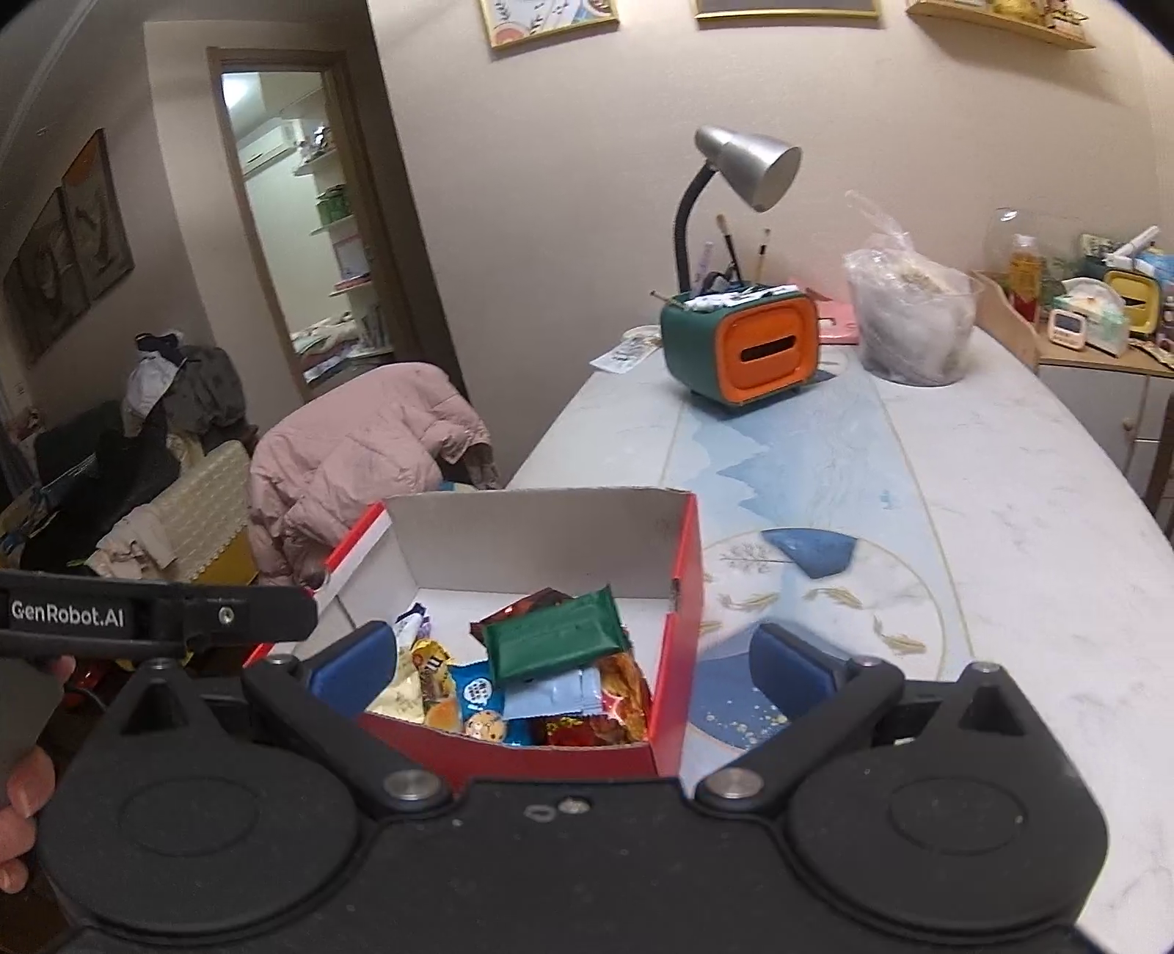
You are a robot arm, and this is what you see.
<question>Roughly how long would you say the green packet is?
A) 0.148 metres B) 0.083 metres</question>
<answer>B</answer>
